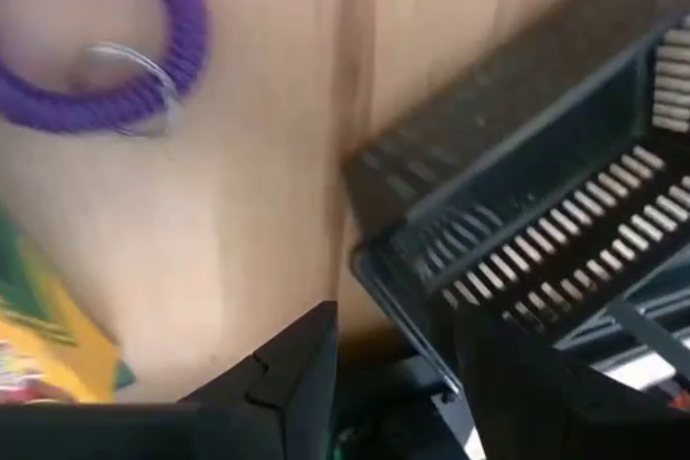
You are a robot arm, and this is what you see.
Seen from the gripper's frame, the fingertips reach the box near <7, 334> by moving 9.7 cm left, 0.1 cm down and 0.7 cm back.
Straight-line range from the fingertips to the basket near <570, 230>: 10.7 cm.
